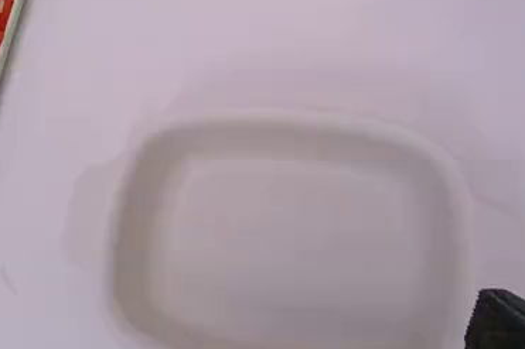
fingers to the white bowl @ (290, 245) forward along the tool axis:
7.4 inches
sideways move to the white bowl:
Right 1.9 inches
